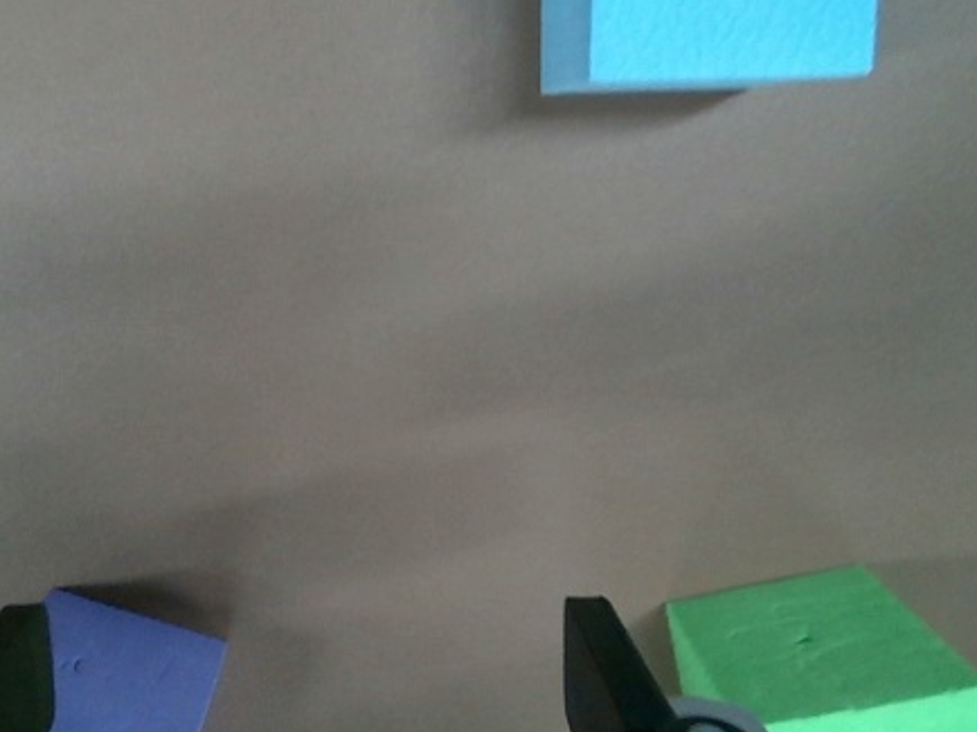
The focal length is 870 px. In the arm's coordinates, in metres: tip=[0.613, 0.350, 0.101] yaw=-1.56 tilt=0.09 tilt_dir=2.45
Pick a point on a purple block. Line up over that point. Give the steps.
Purple block: pixel (127, 699)
Going straight down, the gripper lands at: (346, 433)
Error right in the image ≈ -0.061 m
Error up in the image ≈ -0.066 m
Image right, in the arm's axes = (cos(yaw), sin(yaw)) = (cos(-1.56), sin(-1.56)) = (0.011, -1.000)
Image up, in the arm's axes = (-sin(yaw), cos(yaw)) = (1.000, 0.011)
Move = error right · image right + error up · image up = -0.061 · (0.011, -1.000) + (-0.066) · (1.000, 0.011) = (-0.067, 0.060) m
Target = tip + move = (0.613, 0.350) + (-0.067, 0.060) = (0.546, 0.410) m
Length of the move = √((-0.067)² + 0.060²) = 0.090 m
Already lined up (within 0.02 m)? 0.090 ≥ 0.02, so no
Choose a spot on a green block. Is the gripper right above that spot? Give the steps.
Green block: pixel (834, 665)
Going straight down, the gripper lands at: (346, 433)
Error right in the image ≈ 0.135 m
Error up in the image ≈ -0.055 m
Image right, in the arm's axes = (cos(yaw), sin(yaw)) = (cos(-1.56), sin(-1.56)) = (0.011, -1.000)
Image up, in the arm's axes = (-sin(yaw), cos(yaw)) = (1.000, 0.011)
Move = error right · image right + error up · image up = 0.135 · (0.011, -1.000) + (-0.055) · (1.000, 0.011) = (-0.054, -0.136) m
Target = tip + move = (0.613, 0.350) + (-0.054, -0.136) = (0.559, 0.214) m
Length of the move = √((-0.054)² + (-0.136)²) = 0.146 m
Lined up (within 0.02 m)? 0.146 ≥ 0.02, so no
